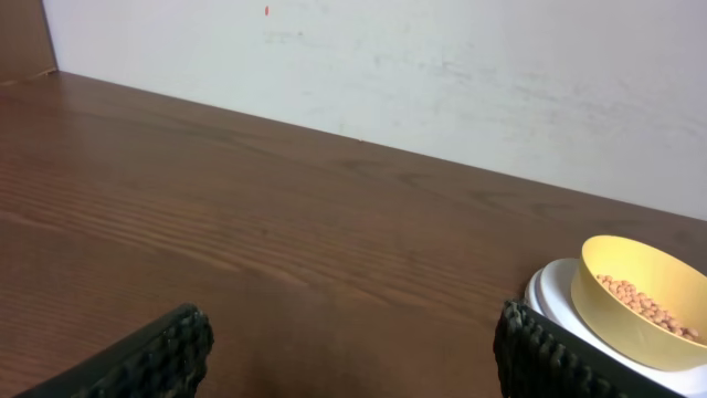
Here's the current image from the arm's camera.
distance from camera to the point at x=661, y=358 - 25.8 cm
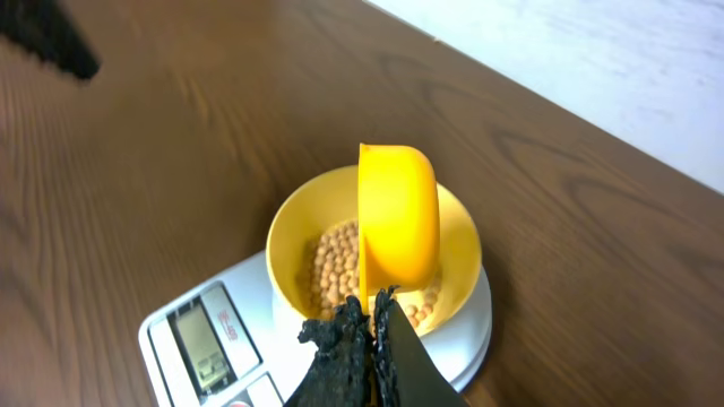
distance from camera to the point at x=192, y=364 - 22.6 cm
